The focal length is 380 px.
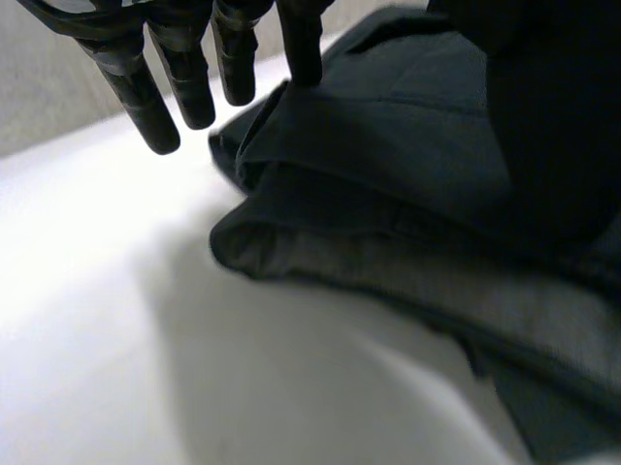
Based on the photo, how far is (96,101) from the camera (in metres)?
0.559

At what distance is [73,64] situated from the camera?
529mm

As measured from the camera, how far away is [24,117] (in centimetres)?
51.7

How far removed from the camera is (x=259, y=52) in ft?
2.219

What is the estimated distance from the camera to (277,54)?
0.696 m

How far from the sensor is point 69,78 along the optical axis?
1.744 ft

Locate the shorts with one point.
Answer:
(388, 174)

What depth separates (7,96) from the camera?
500 mm

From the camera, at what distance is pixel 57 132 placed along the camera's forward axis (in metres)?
0.544
